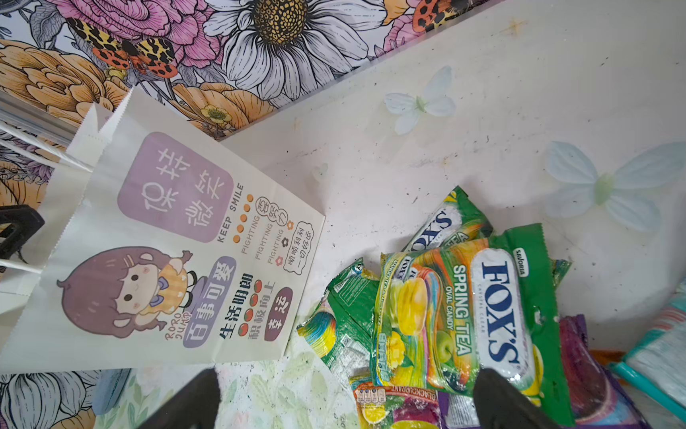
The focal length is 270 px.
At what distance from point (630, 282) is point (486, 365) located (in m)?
0.154

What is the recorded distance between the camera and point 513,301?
0.209m

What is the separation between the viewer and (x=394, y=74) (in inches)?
17.51

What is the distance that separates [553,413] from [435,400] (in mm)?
96

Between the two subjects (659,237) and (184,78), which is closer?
(659,237)

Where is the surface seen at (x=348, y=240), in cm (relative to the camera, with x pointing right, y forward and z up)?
(0.9, 38.9, -3.6)

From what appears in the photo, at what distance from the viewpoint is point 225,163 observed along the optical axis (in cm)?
28.0

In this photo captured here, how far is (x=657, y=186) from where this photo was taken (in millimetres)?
240

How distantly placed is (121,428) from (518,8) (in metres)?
0.953

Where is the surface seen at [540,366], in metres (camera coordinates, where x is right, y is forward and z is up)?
(0.144, 0.188, -0.103)

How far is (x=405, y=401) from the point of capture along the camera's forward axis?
0.249 meters

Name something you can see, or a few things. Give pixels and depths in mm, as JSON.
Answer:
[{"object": "snacks", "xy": [346, 306], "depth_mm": 320}]

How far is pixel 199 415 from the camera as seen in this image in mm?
79

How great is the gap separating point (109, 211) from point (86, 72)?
1.709ft

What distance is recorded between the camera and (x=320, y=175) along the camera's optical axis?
457 millimetres

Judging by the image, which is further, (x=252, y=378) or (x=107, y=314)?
(x=252, y=378)

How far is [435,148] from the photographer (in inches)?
14.33

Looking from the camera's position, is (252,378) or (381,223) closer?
(381,223)
